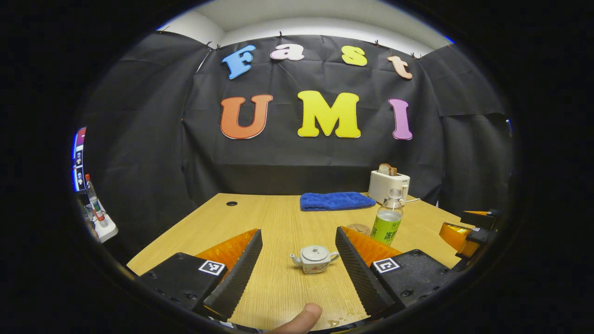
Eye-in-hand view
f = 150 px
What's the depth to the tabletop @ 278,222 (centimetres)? 47.6 centimetres.
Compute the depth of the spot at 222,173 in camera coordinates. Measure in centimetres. 73.9 centimetres.
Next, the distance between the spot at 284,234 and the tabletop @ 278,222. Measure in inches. 3.0 inches.
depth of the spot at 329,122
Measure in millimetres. 722 millimetres.
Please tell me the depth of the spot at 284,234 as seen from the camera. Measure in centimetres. 40.5 centimetres.
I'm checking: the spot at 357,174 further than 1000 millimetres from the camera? No.
